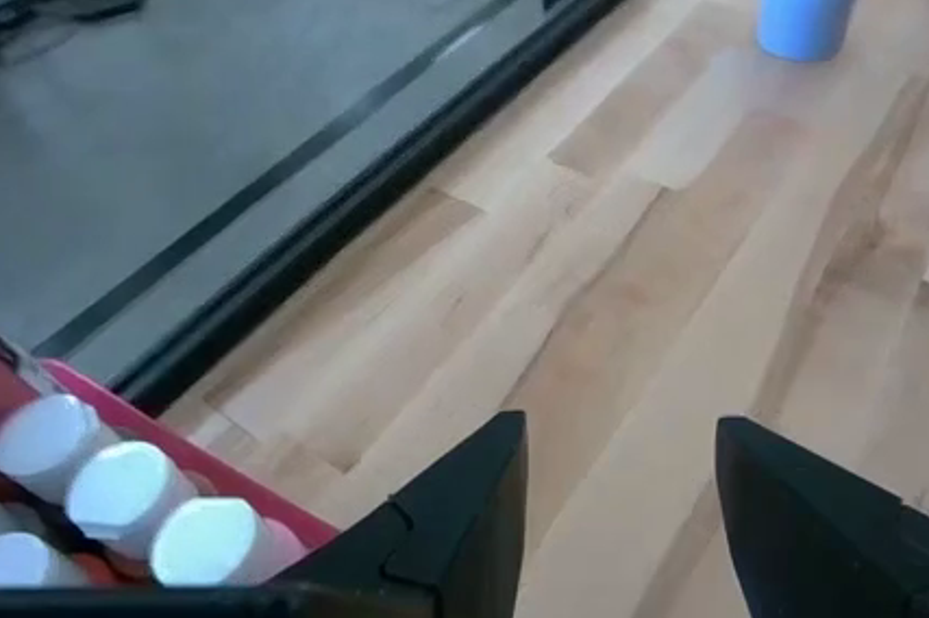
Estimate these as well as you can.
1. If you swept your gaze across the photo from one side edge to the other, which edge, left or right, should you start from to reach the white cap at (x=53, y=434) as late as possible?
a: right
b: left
a
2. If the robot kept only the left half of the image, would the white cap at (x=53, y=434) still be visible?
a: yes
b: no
a
